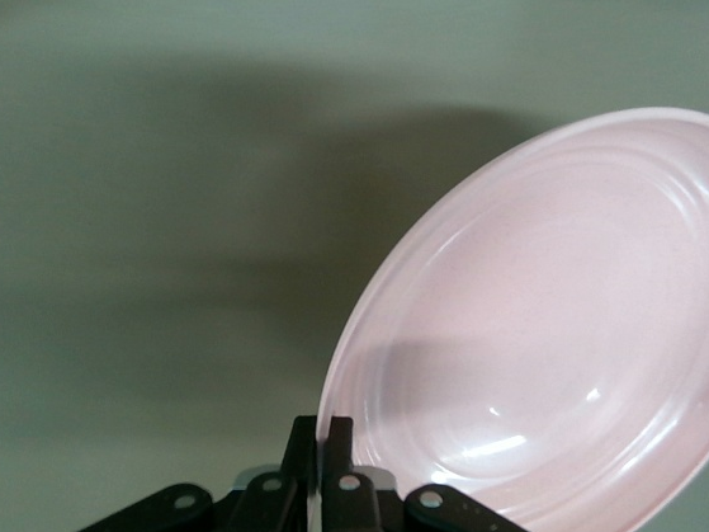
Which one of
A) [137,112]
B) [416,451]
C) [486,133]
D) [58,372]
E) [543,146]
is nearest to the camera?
[543,146]

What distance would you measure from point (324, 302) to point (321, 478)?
0.590 feet

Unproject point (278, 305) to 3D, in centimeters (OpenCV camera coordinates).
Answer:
(-4.7, 2.4, 30.6)

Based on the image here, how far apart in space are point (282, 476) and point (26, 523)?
14.25 inches

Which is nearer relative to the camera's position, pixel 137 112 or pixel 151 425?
pixel 137 112

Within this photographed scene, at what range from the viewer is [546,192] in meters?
0.155

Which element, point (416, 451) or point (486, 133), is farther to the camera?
point (486, 133)

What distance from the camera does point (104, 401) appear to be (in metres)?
0.324

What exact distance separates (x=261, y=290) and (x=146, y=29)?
0.151 meters

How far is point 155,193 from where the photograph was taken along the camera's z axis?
0.871ft

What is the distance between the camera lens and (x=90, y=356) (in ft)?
1.005

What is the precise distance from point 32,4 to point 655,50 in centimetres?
31.3

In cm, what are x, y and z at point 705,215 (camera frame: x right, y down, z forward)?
(12.1, -1.7, 16.8)

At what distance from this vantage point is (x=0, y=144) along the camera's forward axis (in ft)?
0.807

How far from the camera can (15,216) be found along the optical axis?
0.861ft

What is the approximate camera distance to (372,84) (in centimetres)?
25.4

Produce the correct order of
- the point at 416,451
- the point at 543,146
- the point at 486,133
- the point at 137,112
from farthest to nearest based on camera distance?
the point at 486,133 → the point at 137,112 → the point at 416,451 → the point at 543,146

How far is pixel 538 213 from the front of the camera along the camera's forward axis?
0.160 meters

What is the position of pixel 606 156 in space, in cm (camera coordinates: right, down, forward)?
(7.8, -3.4, 15.0)

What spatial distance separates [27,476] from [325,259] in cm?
26.7

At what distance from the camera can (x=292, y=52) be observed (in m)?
0.243

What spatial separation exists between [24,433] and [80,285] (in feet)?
0.417

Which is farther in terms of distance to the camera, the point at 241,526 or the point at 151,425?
the point at 151,425
